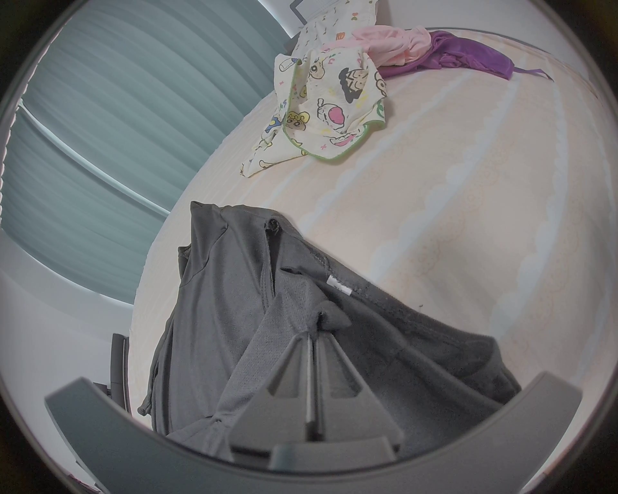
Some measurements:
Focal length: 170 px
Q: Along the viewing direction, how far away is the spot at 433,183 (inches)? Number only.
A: 4.0
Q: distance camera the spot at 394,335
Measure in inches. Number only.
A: 3.1
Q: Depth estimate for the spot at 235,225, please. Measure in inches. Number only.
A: 7.7
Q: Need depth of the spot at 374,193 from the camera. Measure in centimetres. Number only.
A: 12.8
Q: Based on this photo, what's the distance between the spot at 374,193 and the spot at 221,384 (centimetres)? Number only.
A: 23.2
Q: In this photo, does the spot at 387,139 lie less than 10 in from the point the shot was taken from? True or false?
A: true
